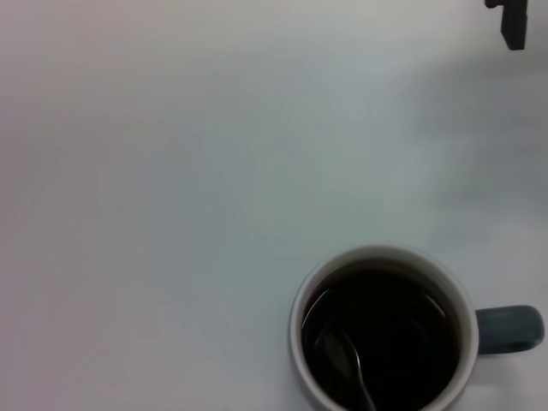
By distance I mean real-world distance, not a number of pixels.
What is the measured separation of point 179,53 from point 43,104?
0.114 meters

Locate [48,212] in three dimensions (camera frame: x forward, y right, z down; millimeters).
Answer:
(376, -157, 4)

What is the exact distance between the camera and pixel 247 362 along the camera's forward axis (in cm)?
31.7

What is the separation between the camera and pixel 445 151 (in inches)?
13.54

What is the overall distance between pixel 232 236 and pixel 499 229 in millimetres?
167

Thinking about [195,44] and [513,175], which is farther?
[195,44]

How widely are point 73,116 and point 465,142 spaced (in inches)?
11.25

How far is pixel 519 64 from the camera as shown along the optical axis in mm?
358

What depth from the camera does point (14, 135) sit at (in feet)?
1.327

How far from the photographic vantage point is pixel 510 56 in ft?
1.186

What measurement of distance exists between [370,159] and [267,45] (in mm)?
124

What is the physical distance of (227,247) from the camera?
0.345m

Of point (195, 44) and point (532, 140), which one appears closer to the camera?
point (532, 140)

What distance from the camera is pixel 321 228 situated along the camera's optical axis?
1.109 feet

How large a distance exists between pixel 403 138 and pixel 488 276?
0.104m

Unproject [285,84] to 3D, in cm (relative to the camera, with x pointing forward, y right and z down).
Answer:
(38.2, 1.3, -9.0)

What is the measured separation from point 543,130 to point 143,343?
0.289 meters

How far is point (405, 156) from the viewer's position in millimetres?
347

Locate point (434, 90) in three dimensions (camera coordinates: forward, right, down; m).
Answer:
(0.362, 0.114, -0.081)

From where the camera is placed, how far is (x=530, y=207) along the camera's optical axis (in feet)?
1.053
